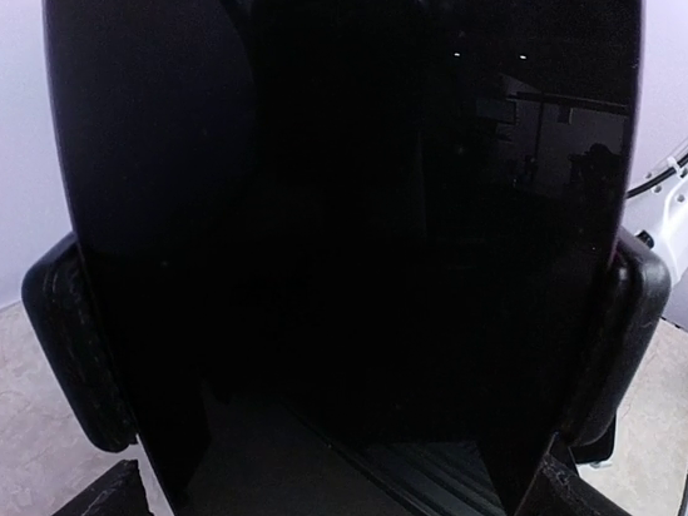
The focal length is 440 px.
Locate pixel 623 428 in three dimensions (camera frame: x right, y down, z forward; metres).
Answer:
(0.301, 0.180, 0.385)

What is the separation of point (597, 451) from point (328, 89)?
381 mm

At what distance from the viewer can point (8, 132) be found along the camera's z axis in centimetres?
39.0

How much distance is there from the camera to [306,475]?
3.16 inches

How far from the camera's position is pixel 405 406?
7.2 centimetres

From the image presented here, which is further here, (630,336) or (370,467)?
(370,467)

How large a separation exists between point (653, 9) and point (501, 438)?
0.73 m

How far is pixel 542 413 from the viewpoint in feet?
0.23

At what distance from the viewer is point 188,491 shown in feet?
0.27

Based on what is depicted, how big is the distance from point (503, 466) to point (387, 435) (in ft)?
0.08

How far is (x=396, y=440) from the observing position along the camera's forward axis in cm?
7.6

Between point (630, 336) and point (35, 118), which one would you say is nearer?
point (630, 336)

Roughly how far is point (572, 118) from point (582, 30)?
0.48 inches

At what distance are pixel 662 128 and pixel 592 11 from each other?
2.299 feet

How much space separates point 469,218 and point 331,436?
0.149ft

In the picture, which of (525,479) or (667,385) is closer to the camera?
(525,479)

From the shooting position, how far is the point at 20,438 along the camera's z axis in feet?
0.98

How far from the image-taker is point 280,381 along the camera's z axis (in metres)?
0.07

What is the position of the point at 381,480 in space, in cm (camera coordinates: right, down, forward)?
(0.8, 4.4, 8.1)

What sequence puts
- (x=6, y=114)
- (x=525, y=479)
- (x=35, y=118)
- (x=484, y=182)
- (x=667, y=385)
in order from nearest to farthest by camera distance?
(x=484, y=182) < (x=525, y=479) < (x=6, y=114) < (x=35, y=118) < (x=667, y=385)

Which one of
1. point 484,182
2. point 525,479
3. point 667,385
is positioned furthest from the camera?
point 667,385

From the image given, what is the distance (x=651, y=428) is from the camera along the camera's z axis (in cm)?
38.5

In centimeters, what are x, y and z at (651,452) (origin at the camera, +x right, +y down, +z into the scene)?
(32.6, 20.2, 35.7)
